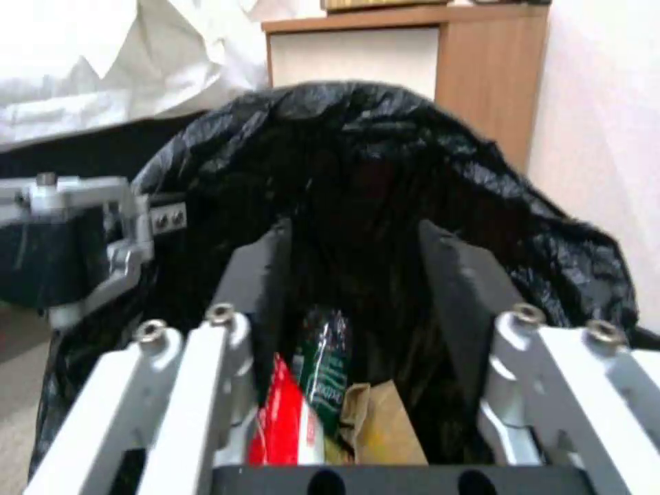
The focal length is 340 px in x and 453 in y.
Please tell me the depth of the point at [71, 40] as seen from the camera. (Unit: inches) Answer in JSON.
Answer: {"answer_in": 18.6}
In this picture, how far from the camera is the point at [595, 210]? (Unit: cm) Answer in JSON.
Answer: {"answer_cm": 59.1}
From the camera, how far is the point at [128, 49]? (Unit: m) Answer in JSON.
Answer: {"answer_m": 0.481}
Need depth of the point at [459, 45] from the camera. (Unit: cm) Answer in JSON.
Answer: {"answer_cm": 40.8}
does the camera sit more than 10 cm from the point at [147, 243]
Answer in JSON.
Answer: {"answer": true}
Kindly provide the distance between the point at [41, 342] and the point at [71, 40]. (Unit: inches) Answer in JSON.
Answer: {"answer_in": 20.4}
